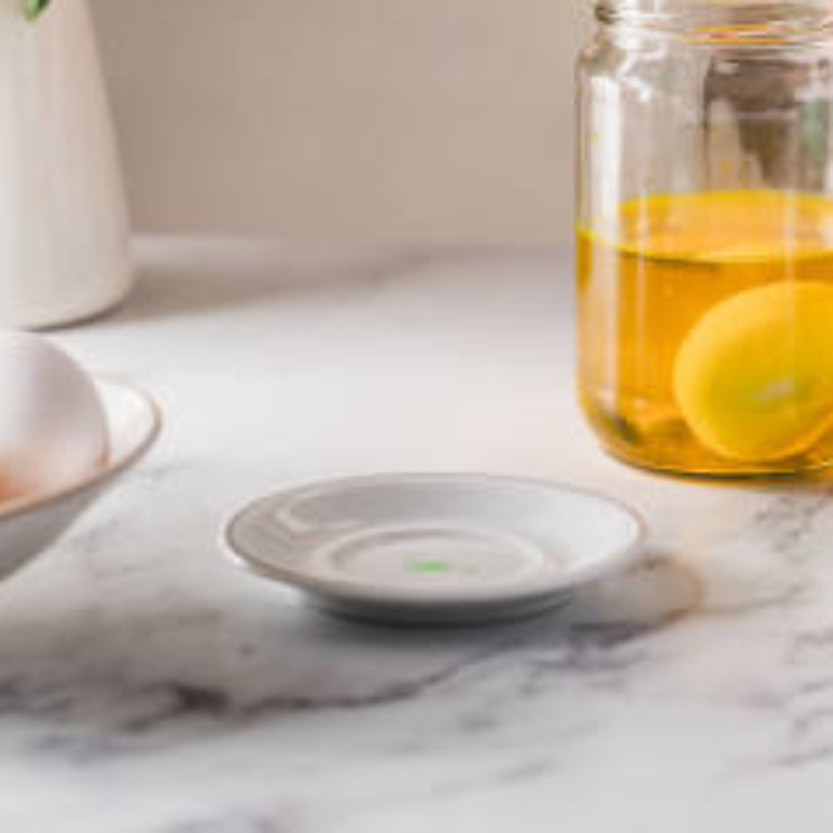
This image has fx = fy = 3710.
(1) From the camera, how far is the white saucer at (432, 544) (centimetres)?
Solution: Somewhere near 97.3cm.
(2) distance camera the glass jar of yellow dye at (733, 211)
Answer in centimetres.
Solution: 105.3cm.
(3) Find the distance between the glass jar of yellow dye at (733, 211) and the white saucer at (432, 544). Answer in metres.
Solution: Roughly 0.140m in a straight line.
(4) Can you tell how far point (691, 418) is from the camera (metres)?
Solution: Looks like 1.035m.
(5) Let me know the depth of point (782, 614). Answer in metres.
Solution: Looks like 0.955m.
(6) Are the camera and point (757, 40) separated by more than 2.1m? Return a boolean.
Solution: False
